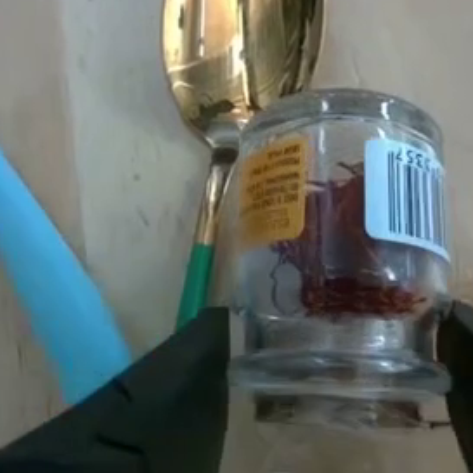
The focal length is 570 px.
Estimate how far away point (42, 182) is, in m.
0.14
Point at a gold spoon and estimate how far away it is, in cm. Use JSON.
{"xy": [241, 2], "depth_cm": 13.2}
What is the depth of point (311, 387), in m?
0.09
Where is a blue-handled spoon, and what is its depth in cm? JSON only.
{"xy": [0, 227], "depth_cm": 13.4}
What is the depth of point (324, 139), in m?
0.10
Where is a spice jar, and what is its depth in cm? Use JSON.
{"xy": [342, 253], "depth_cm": 9.0}
